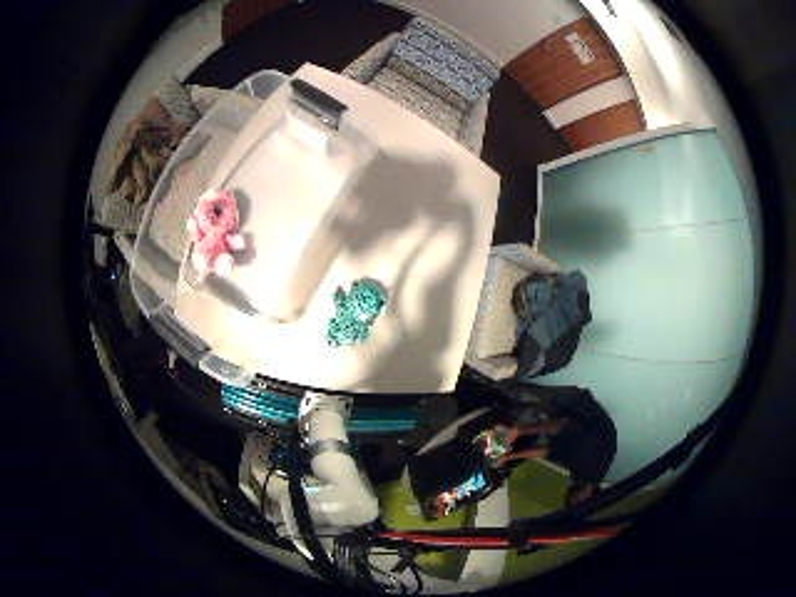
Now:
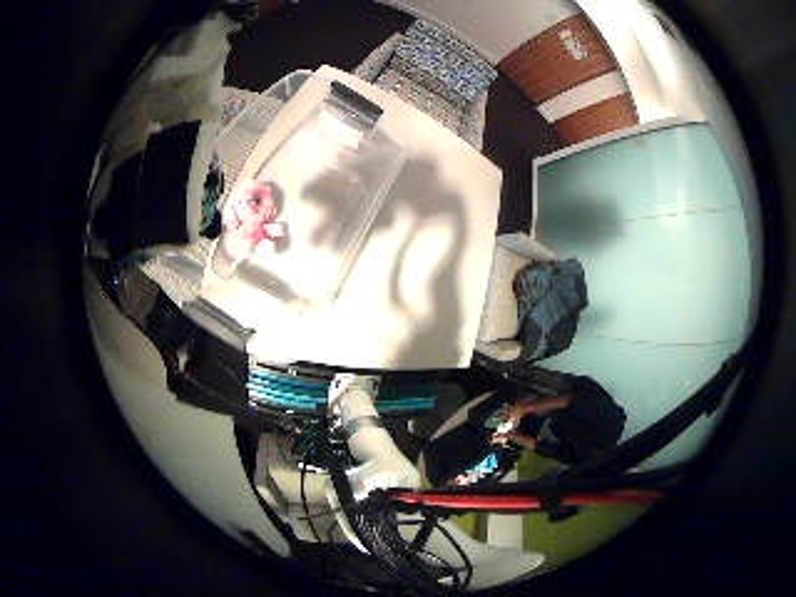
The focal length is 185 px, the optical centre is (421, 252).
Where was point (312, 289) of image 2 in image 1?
[276, 305]
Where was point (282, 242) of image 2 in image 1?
[245, 255]
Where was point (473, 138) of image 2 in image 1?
[473, 142]
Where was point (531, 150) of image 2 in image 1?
[535, 156]
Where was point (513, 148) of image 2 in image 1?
[516, 153]
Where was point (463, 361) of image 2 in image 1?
[448, 385]
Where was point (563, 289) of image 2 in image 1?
[565, 304]
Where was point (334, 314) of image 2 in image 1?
[301, 332]
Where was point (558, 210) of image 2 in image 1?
[563, 219]
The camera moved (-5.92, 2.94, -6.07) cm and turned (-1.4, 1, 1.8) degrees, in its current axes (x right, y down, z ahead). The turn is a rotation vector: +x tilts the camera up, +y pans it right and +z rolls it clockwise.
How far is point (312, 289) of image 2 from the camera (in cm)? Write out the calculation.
Match in image 1: (276, 305)
Lens distortion: too large to triangulate
Depth ≈ 37.3 cm
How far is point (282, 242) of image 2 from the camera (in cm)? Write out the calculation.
Match in image 1: (245, 255)
Lens distortion: too large to triangulate
Depth ≈ 34.5 cm
